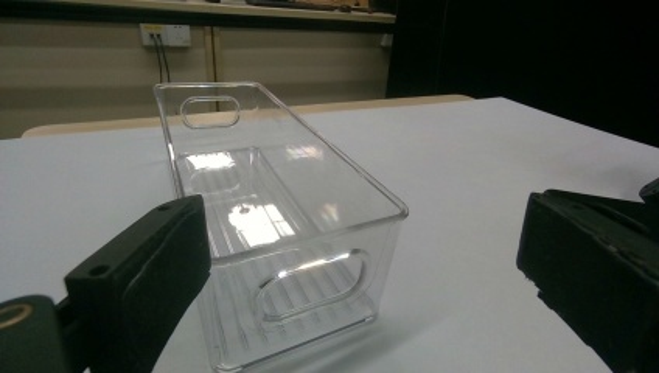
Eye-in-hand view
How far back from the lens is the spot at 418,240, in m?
0.267 m.

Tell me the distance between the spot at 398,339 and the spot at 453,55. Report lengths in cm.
153.5 cm.

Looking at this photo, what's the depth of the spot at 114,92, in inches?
51.5 in.

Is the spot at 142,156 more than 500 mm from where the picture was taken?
No.

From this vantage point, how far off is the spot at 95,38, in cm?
120.0 cm.

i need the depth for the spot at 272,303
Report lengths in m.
0.197 m.

